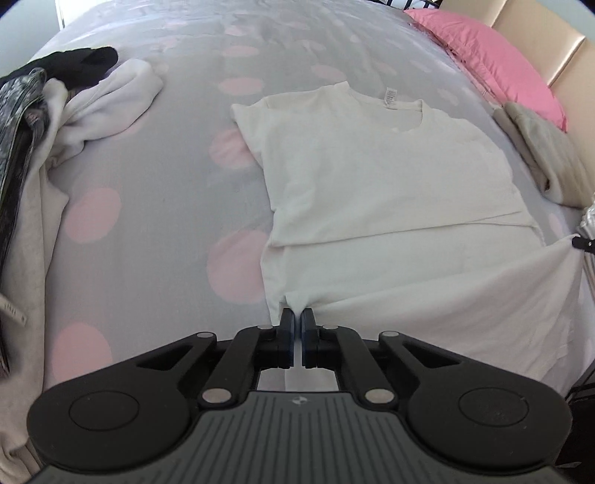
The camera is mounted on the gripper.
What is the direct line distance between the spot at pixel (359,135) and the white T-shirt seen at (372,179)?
About 0.086 m
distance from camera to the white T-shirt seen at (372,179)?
About 0.324 m
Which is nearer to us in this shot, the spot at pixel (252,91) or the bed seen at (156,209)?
The bed seen at (156,209)
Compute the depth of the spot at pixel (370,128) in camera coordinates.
About 0.382 m
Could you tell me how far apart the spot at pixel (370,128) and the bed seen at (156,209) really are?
About 0.316 m
